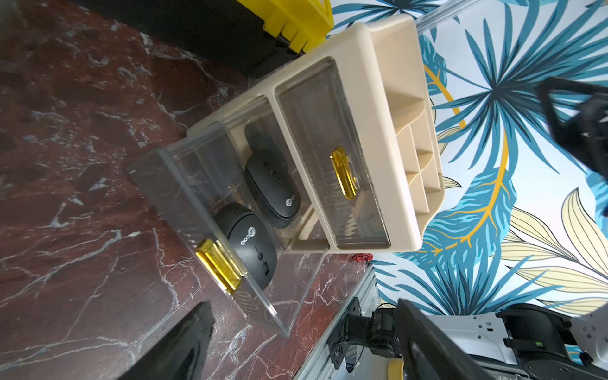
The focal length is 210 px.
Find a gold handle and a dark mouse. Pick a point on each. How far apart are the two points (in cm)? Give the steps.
Gold handle: pixel (347, 180), depth ≈ 20.5 cm
Dark mouse: pixel (239, 223), depth ≈ 20.7 cm
Difference in the image plane ≈ 11.2 cm
Depth difference = 20.7 - 20.5 = 0.2 cm
Straight-line distance = √(difference in the image plane² + depth difference²) = √(11.2² + 0.2²) = 11.2 cm
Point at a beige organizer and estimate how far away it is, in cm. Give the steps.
Position in the image: (347, 102)
Opposite edges: (291, 63), (408, 251)
Size in the image = √((408 - 291)² + (251 - 63)²) = 221 px
True size ≈ 20.2 cm
Depth = focal length × true size / size in the image = 210 × 20.2 / 221 = 19.2 cm
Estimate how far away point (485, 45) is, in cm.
61.6
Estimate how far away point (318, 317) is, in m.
0.491
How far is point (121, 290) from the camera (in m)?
0.215
